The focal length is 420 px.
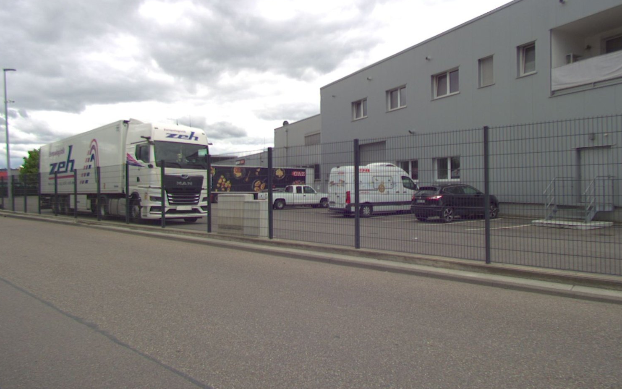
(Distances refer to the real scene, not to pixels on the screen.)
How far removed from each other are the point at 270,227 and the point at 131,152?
890 cm

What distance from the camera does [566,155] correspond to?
1687 cm

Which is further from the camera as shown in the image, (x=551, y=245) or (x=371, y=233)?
(x=371, y=233)

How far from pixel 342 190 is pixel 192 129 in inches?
316

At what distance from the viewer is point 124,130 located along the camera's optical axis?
16.8 m

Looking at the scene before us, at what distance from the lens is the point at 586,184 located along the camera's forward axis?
16244mm

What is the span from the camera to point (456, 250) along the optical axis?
8.40m

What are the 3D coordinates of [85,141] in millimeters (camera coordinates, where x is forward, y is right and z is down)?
(19931, -10681, -2469)

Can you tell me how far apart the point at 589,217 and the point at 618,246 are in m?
5.43

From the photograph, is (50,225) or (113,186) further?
(50,225)

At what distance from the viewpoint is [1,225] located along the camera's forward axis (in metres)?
20.1

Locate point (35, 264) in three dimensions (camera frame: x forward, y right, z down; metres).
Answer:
(8.87, -5.74, 1.41)

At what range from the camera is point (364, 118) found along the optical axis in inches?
1166

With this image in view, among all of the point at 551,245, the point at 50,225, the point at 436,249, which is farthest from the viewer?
the point at 50,225

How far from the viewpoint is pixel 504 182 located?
19.5 m

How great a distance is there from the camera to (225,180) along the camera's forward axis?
10.7m

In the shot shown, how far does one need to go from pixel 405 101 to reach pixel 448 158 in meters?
5.29

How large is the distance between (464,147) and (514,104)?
11.4ft

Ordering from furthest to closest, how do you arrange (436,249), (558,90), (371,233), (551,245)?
(558,90) > (371,233) > (551,245) > (436,249)

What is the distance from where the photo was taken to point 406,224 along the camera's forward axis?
17.2 meters

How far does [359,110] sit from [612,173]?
712 inches

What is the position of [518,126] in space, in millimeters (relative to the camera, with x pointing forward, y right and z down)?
(18650, 9380, -3009)

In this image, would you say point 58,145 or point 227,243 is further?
point 58,145
